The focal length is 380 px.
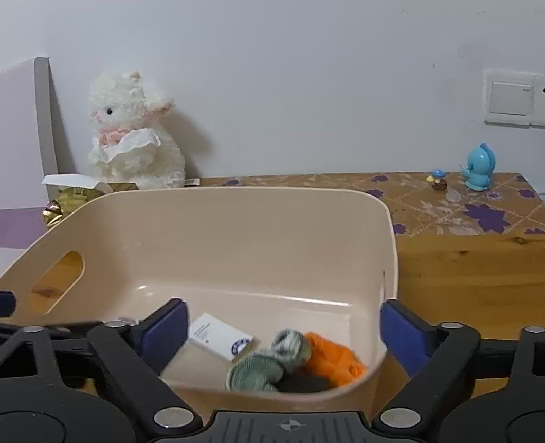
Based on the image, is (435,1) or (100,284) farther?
(435,1)

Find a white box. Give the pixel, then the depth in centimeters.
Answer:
[220, 335], 32.8 centimeters

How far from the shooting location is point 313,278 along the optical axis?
36.1 centimetres

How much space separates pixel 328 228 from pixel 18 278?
27.7cm

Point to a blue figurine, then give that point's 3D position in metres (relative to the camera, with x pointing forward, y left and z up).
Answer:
(478, 167), at (0.508, -0.305, 0.079)

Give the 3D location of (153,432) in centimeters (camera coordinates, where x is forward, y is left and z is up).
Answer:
(5.5, 2.0, -3.5)

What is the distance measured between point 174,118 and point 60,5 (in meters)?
0.332

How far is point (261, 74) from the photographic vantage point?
0.581 m

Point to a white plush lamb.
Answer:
(133, 139)

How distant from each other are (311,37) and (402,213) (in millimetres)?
296

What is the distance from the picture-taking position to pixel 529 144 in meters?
0.542

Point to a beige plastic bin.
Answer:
[241, 216]

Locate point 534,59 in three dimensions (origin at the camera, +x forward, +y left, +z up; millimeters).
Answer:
(470, -418, 261)

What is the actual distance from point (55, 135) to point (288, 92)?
49.7 cm

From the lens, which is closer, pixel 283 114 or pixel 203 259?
pixel 203 259

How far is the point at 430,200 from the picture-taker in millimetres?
518

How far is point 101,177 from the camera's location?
0.577 meters

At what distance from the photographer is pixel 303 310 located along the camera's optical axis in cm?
35.9

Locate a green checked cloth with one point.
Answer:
[272,363]

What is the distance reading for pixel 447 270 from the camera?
385 millimetres

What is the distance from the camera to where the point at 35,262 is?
0.299 meters

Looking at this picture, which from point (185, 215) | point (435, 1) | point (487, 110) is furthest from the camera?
point (487, 110)
